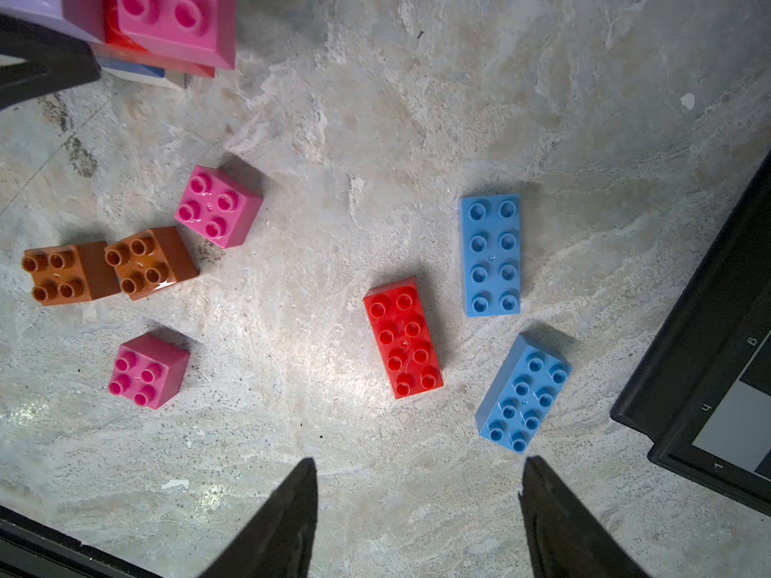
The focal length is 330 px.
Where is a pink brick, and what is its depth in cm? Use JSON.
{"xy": [218, 207], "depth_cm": 17.5}
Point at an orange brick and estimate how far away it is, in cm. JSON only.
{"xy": [150, 260], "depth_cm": 18.6}
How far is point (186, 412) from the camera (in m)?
0.23
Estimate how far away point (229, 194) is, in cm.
17.4
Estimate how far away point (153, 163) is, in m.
0.19
